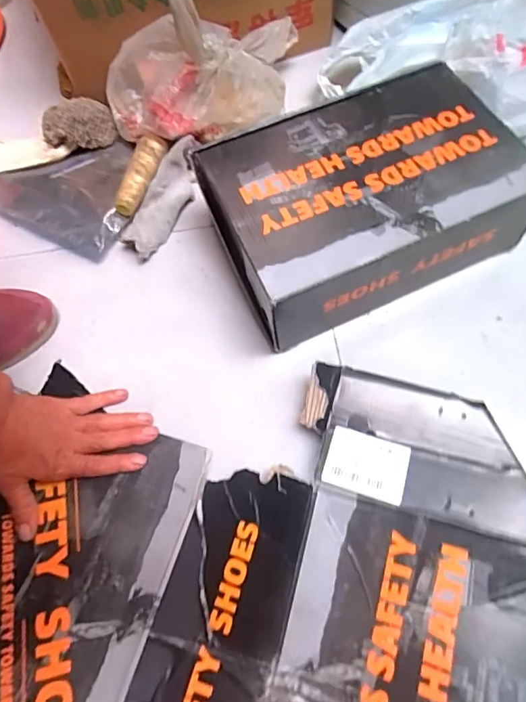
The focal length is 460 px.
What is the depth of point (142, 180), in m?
0.576
